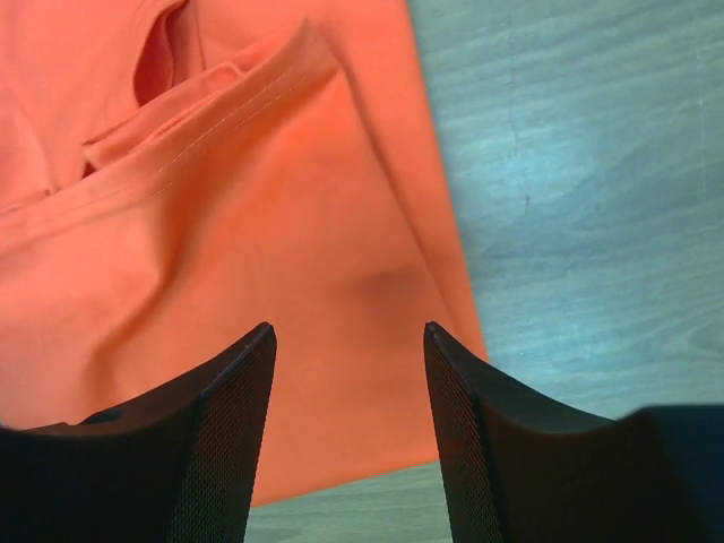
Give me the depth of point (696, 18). Somewhere near 17.3cm.
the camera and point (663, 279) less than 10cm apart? No
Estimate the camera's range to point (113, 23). Its depth is about 19.2cm.
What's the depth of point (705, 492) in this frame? The camera is 3.1cm from point (705, 492).
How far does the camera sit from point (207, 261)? Its depth is about 20.0cm.
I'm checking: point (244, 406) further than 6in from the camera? No
